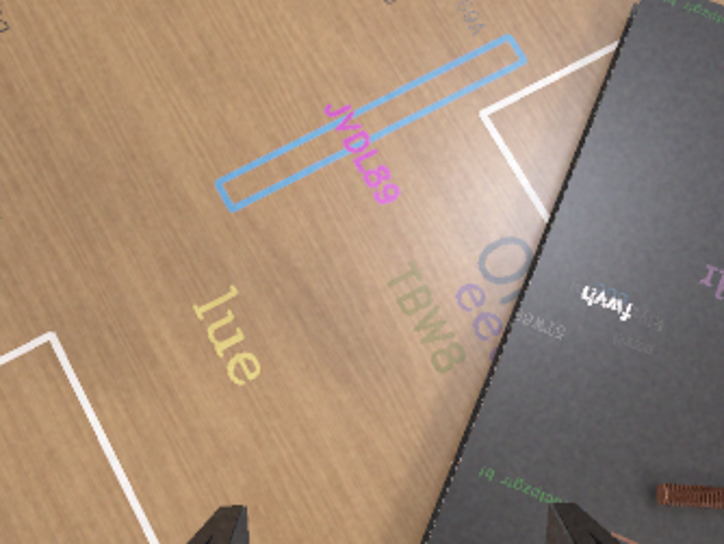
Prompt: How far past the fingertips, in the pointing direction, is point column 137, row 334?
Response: 2.8 in

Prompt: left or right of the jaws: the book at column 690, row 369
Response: Right

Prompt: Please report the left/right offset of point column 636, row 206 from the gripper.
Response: 2.9 in right

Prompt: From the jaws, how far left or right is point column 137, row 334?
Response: 2.9 in left

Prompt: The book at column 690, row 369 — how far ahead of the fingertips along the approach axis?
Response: 2.3 in

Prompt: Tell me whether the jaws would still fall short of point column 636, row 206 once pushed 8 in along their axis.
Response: No

